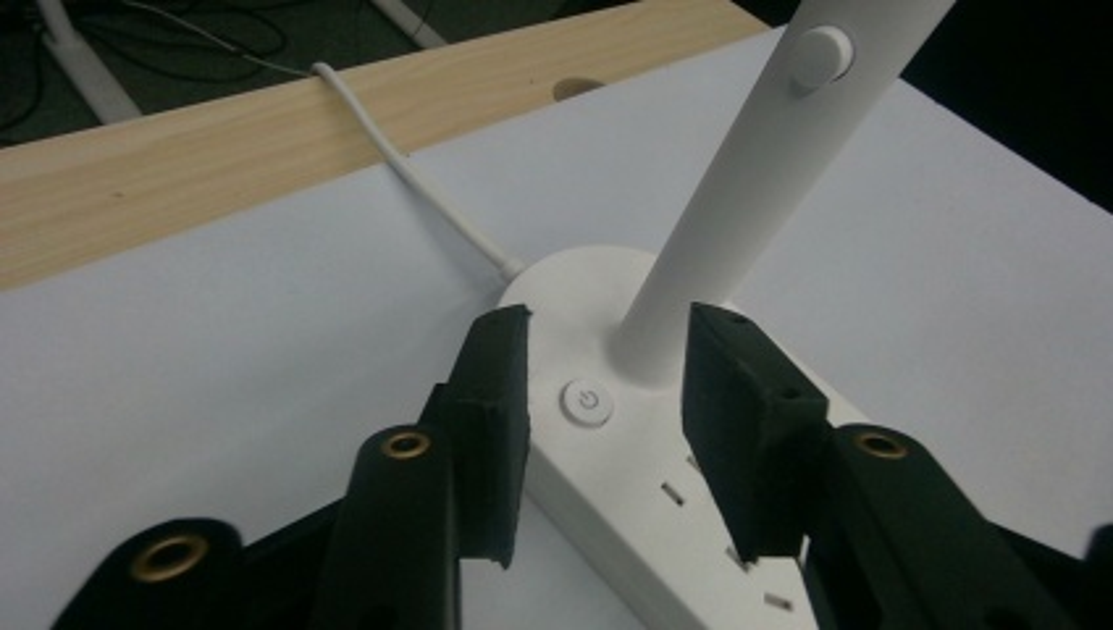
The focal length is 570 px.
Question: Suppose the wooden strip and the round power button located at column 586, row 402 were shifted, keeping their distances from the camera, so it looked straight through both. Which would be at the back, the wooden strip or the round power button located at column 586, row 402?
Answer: the wooden strip

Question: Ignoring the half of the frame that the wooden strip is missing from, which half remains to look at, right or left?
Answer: left

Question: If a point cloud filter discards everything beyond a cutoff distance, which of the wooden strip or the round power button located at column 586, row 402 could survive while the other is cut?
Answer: the round power button

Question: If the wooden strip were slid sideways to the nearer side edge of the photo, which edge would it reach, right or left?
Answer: left

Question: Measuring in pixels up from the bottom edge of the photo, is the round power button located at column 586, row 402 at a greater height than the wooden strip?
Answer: no

